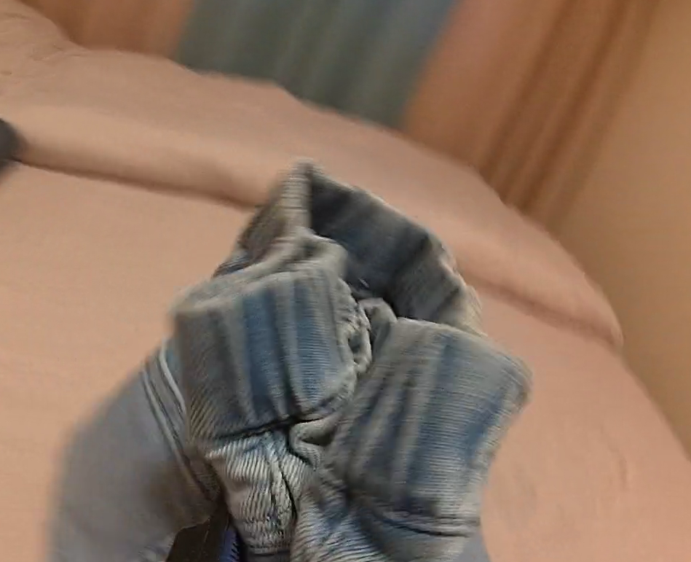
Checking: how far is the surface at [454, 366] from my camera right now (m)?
0.075
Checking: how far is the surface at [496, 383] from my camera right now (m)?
0.075
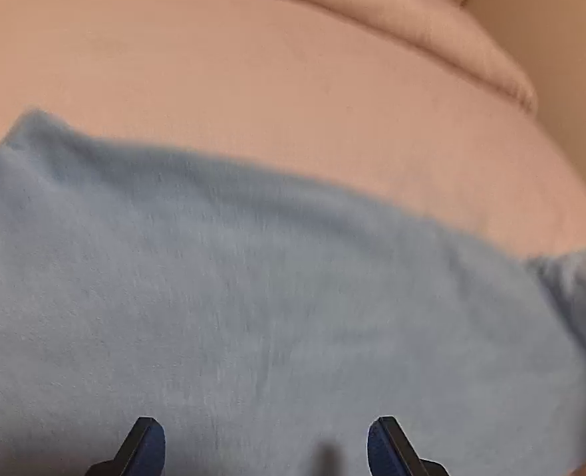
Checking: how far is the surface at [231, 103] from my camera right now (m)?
0.274
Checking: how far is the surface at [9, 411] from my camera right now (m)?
0.094
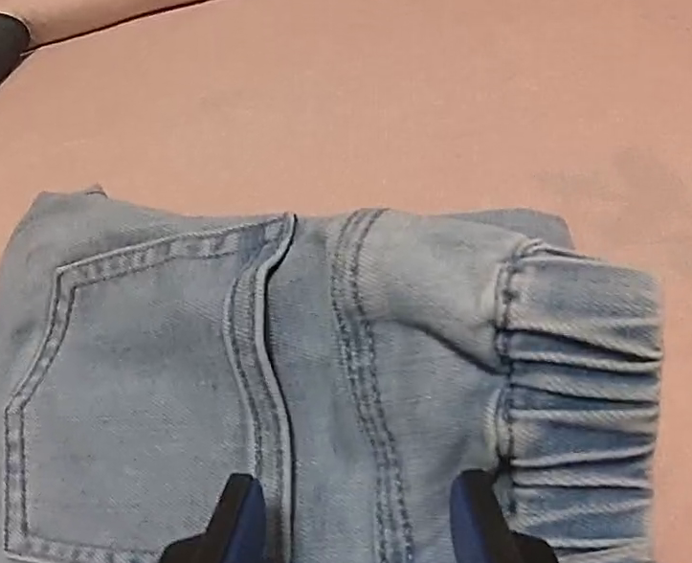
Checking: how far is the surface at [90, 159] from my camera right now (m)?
0.342
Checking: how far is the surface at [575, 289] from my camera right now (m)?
0.116
